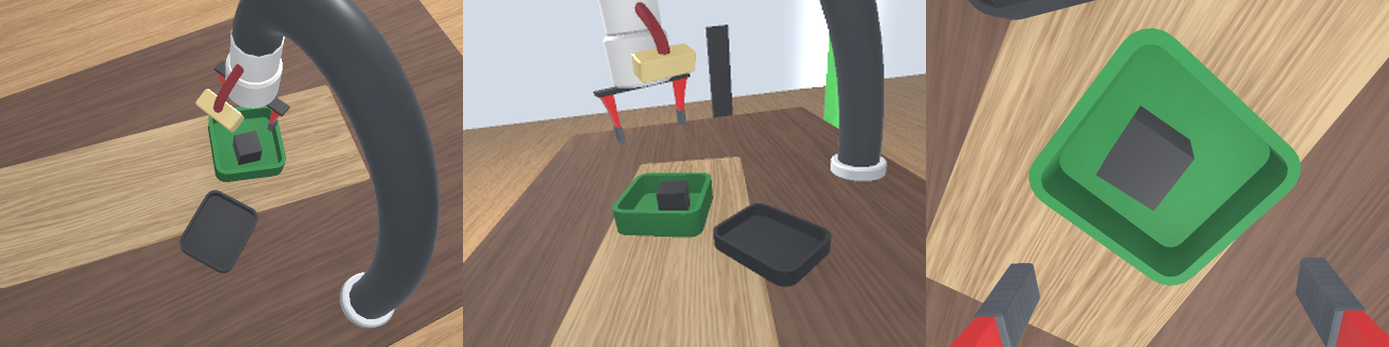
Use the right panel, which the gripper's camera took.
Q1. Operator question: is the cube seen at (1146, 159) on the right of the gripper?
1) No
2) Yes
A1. 1) No

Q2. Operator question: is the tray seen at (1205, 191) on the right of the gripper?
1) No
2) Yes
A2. 2) Yes

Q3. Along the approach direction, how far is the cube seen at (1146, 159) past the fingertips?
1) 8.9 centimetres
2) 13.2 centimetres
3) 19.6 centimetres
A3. 1) 8.9 centimetres

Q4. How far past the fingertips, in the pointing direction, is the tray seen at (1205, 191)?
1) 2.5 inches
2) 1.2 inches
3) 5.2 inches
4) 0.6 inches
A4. 3) 5.2 inches

